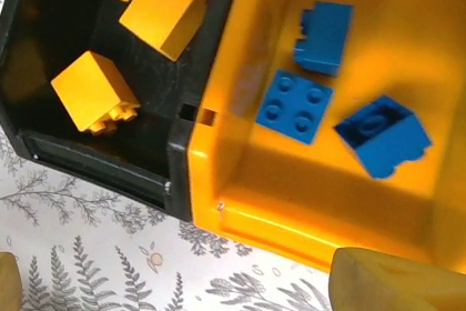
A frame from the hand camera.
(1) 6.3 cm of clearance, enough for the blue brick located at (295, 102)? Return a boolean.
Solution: true
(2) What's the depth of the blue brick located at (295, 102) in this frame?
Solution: It's about 23 cm away.
